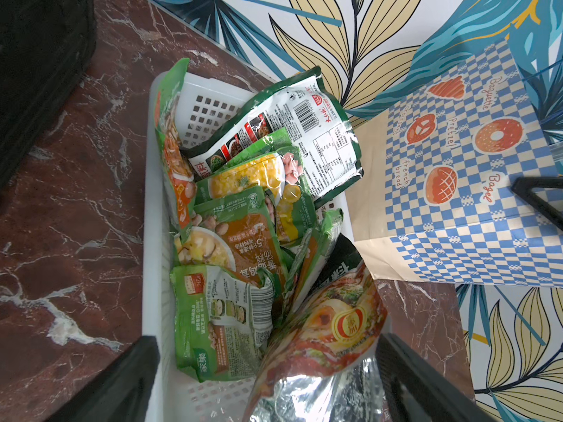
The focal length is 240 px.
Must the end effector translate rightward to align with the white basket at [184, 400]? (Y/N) N
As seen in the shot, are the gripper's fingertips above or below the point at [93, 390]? The gripper's fingertips appear above the point at [93, 390] in the shot.
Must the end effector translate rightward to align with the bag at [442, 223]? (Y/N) Y
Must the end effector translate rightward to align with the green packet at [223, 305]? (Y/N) N
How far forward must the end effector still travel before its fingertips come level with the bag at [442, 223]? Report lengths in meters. 0.18 meters in the pointing direction.
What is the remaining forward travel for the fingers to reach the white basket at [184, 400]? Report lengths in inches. It's 3 inches.
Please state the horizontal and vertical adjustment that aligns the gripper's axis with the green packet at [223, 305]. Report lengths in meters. Shift 0.05 meters to the left and 0.12 meters down.
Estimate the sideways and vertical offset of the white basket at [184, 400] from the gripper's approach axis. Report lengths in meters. To line the gripper up with the white basket at [184, 400] in its own frame, it should move 0.08 meters to the left and 0.18 meters down.
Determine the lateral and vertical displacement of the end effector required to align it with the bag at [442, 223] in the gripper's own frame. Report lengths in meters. The sideways and vertical offset from the gripper's axis to the bag at [442, 223] is 0.21 meters to the right and 0.05 meters down.
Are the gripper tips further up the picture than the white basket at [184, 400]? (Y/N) Y.
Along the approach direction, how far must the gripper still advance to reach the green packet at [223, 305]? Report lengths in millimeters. Around 127 millimeters to go.
